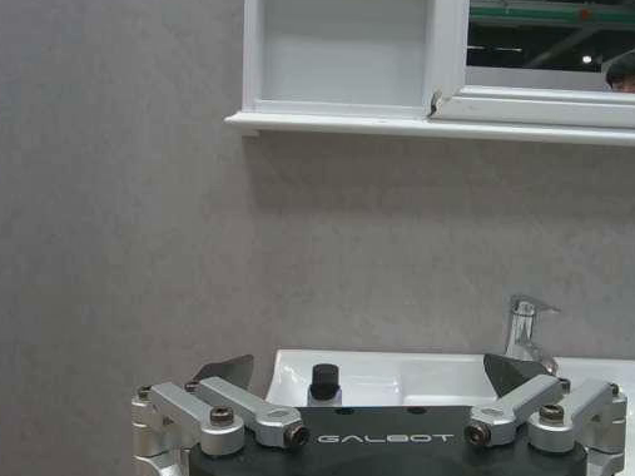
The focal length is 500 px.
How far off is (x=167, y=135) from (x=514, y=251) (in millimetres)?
621

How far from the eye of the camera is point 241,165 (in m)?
0.836

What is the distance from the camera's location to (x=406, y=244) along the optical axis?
0.835 metres

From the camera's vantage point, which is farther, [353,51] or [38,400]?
[38,400]

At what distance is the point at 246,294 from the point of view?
854 mm

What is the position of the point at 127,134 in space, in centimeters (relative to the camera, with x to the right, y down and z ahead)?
(-31.8, -17.3, 84.3)

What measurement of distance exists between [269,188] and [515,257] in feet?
1.435

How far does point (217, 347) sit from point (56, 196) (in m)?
0.375

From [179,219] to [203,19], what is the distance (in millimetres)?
333

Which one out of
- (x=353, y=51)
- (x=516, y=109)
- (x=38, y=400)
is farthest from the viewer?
(x=38, y=400)

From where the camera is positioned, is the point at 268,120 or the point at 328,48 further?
the point at 328,48

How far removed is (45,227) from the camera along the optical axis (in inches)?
33.90

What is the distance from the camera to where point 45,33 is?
0.836 meters

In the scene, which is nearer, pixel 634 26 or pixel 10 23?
pixel 634 26

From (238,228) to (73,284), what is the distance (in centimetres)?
30.6

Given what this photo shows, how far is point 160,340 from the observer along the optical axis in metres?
0.869

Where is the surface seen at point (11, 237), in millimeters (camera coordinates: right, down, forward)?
(-523, -1, 865)

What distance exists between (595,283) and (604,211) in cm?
12.7

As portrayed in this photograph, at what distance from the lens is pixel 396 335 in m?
0.849

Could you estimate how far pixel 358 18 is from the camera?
2.662ft

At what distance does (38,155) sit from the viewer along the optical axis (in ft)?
2.796

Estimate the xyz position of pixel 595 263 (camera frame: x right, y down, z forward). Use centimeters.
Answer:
(48.5, 4.5, 82.4)

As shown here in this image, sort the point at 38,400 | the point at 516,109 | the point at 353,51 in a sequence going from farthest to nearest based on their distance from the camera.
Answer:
1. the point at 38,400
2. the point at 353,51
3. the point at 516,109
